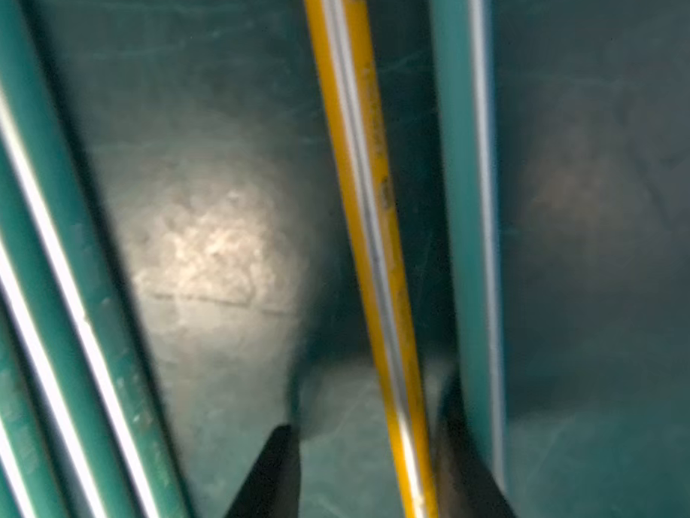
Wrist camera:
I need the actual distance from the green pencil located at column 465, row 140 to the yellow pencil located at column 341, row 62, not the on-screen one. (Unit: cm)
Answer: 1.9 cm
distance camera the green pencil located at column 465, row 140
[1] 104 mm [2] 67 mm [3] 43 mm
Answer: 2
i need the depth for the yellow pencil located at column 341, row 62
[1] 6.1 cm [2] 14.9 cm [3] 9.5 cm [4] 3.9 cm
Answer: 1
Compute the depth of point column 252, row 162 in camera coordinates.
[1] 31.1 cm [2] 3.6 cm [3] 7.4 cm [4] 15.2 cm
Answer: 3
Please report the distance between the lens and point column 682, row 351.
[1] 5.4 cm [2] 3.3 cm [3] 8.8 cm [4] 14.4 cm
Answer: 3
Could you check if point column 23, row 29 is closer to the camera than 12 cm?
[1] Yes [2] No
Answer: 1
